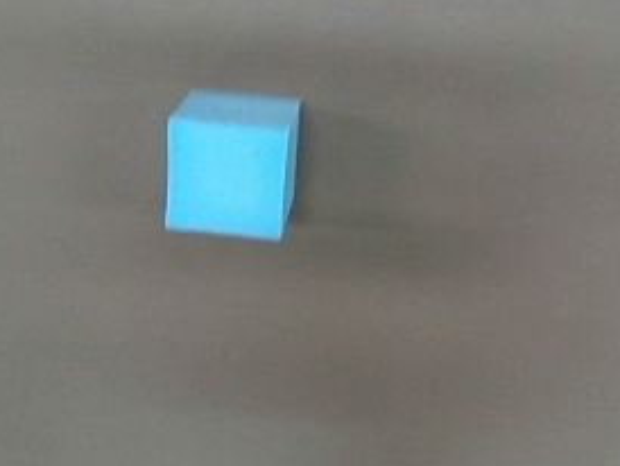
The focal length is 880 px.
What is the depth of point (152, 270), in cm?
53.0
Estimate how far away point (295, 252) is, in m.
0.52
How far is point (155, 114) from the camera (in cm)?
49.4
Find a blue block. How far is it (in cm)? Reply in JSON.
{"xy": [231, 141], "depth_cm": 43.8}
